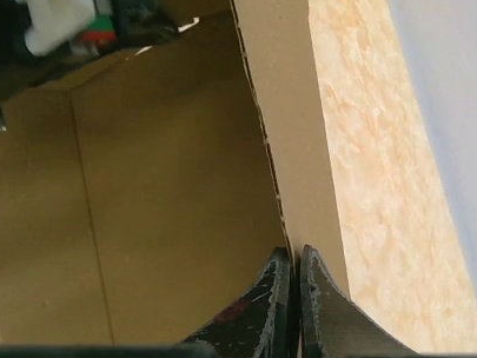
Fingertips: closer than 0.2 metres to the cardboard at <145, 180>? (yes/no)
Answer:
Yes
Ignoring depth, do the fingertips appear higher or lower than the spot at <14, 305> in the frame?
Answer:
Higher
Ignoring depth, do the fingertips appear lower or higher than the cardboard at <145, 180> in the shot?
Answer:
Lower
